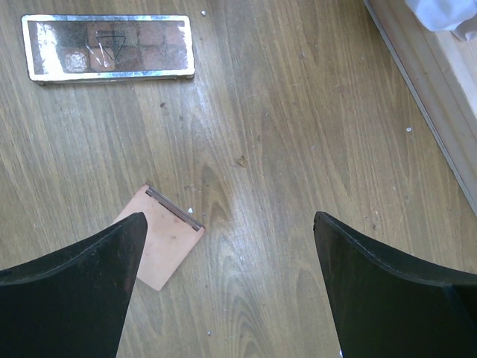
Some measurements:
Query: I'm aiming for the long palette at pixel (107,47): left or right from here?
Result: My answer: left.
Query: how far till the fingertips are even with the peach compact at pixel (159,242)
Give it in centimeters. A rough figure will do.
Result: That'd be 4 cm.
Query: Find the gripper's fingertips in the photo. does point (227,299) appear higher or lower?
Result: Point (227,299) is lower in the photo.
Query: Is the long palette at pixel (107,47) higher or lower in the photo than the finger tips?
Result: In the photo, the long palette at pixel (107,47) appears higher than the finger tips.
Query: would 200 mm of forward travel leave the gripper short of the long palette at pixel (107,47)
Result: No.
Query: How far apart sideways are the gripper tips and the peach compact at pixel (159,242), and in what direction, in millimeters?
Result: Probably 62 mm left.
